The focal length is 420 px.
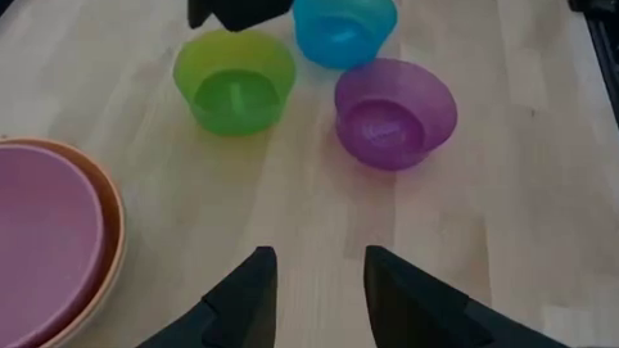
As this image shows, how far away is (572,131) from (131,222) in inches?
18.56

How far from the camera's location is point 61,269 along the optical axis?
0.270m

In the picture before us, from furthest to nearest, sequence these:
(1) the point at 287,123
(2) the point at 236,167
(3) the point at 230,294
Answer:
1. (1) the point at 287,123
2. (2) the point at 236,167
3. (3) the point at 230,294

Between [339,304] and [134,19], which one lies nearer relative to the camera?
[339,304]

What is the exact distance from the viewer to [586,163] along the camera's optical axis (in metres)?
0.453

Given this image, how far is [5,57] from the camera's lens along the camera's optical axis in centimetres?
44.4

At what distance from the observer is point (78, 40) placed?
1.541ft

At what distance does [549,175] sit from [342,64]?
0.248 meters

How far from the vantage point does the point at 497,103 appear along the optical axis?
487 mm

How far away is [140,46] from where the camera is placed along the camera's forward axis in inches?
18.66

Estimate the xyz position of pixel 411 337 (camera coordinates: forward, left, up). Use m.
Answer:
(0.077, -0.019, -0.030)

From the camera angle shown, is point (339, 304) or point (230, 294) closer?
point (230, 294)

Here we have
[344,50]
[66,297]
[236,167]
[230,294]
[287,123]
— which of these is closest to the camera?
[230,294]

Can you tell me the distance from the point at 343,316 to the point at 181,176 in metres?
0.195

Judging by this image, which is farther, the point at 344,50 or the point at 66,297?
the point at 344,50

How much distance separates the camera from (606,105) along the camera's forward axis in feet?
1.655

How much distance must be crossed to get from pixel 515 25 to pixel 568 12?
0.301 ft

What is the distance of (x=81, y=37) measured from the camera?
0.471 metres

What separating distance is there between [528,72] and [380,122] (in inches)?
8.43

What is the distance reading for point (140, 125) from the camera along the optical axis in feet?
1.362

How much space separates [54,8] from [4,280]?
1.214 feet

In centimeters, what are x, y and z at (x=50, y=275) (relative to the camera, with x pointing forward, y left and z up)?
(26.9, 17.6, -6.9)

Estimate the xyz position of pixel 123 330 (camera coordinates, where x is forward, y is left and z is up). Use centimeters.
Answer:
(31.0, 14.5, -12.2)
